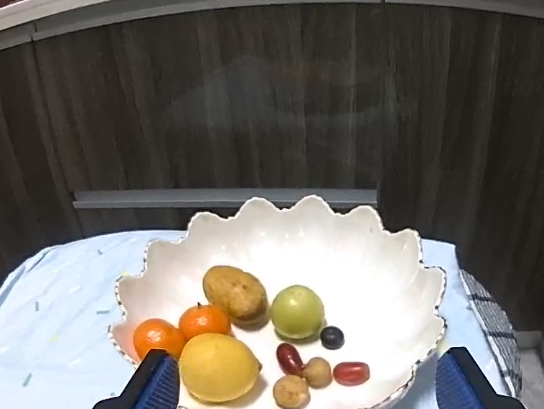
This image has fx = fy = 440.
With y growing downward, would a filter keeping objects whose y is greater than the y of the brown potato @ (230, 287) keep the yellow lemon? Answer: Yes
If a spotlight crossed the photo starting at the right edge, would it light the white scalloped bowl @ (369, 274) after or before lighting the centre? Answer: Before
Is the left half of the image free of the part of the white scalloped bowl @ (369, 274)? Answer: Yes
